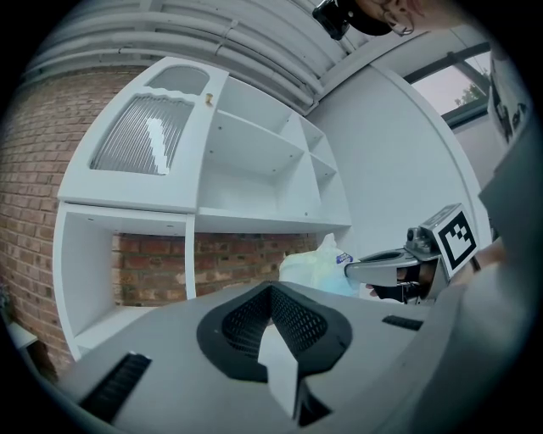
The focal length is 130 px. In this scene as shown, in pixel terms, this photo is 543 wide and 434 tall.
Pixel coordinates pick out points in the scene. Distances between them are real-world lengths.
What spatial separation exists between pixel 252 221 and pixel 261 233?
0.340 meters

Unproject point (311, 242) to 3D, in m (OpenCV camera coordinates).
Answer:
(0.285, 0.182, 0.881)

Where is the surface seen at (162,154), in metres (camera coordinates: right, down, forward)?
(-0.213, -0.123, 0.190)

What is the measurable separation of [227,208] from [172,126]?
0.342 metres

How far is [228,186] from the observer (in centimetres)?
52.8

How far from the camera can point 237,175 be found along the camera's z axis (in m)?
0.563

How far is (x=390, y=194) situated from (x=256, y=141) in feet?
2.980

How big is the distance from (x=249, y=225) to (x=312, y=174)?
13.25 inches

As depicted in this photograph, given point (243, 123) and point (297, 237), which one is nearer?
point (243, 123)

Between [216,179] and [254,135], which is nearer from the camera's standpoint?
[254,135]

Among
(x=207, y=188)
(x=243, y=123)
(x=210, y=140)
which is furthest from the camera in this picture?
(x=207, y=188)

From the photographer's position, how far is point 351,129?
2.917 feet

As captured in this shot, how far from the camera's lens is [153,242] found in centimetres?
36.1

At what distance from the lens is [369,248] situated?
77.8cm

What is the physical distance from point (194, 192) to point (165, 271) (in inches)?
14.83

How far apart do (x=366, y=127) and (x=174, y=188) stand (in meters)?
1.319

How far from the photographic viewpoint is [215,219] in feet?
0.921

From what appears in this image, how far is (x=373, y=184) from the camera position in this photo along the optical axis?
77.5cm

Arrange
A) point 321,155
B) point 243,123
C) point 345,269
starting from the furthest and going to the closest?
point 321,155
point 243,123
point 345,269

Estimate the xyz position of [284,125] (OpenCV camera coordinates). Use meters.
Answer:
(0.074, -0.534, 0.650)

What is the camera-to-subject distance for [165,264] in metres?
0.370

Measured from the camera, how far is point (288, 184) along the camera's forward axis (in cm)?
59.8

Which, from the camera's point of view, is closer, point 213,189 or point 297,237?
point 213,189
